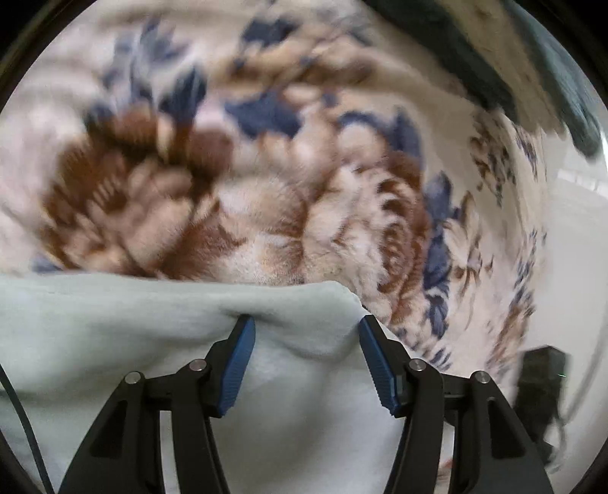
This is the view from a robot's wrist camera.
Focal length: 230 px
> Find the pale mint fleece pants and give the pixel. Return JSON.
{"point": [114, 334]}
